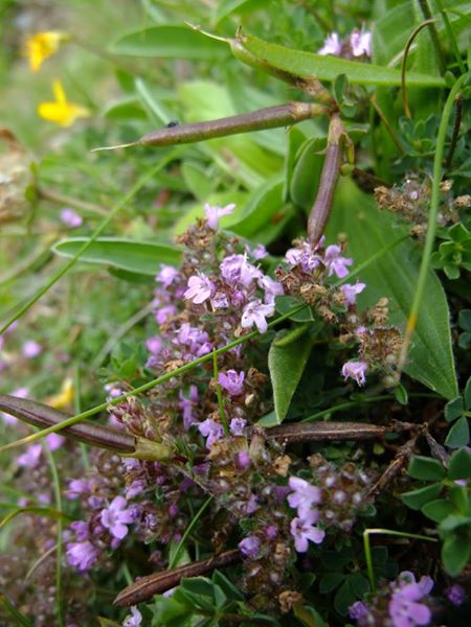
(1) gripper aperture needed for the green stem @ 431,225?
Solution: 1 mm
(2) Hey, how wide's the yellow flower @ 61,109?
Solution: 12 mm
(3) Which is closer to where the photo was taken from, the green stem @ 431,225 or the yellow flower @ 61,109?
Solution: the green stem
(4) The pink flower cluster @ 305,513 is how far from the camera?
Solution: 133 mm
